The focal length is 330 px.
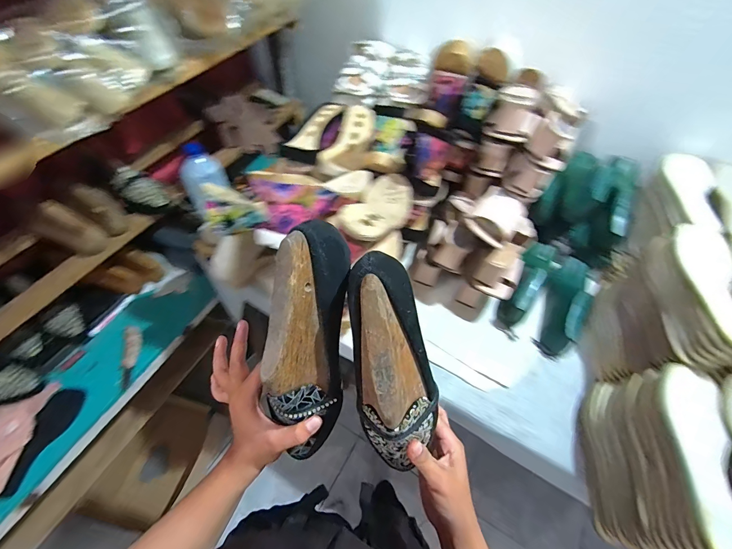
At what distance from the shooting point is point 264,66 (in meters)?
1.055

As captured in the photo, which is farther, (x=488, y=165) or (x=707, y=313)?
(x=488, y=165)

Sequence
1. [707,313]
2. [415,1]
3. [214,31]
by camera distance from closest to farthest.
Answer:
[707,313], [214,31], [415,1]

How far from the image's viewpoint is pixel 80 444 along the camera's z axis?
683 mm

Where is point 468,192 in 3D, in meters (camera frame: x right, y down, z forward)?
(0.246, -0.198, 0.801)

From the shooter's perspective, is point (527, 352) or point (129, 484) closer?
point (527, 352)

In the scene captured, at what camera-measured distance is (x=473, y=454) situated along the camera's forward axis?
1251 mm

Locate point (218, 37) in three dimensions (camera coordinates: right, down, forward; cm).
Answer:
(-29.2, -46.7, 65.6)

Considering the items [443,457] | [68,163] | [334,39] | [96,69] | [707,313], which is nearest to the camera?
[443,457]

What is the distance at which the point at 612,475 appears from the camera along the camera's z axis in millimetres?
513

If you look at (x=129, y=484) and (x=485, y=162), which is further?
(x=129, y=484)

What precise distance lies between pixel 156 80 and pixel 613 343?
0.995m

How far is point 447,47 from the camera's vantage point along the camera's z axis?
63.6cm

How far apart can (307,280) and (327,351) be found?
0.079 metres

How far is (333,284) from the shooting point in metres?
0.298

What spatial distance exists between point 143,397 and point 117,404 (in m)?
0.362

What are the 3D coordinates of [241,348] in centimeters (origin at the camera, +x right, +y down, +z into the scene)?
(-13.5, 8.1, 36.1)

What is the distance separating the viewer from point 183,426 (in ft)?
4.085

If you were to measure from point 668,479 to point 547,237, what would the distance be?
1.734 feet

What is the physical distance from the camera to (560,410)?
62.4cm

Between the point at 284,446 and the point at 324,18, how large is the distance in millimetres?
1176

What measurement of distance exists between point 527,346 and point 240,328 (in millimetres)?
581

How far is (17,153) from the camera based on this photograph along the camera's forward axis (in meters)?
0.484
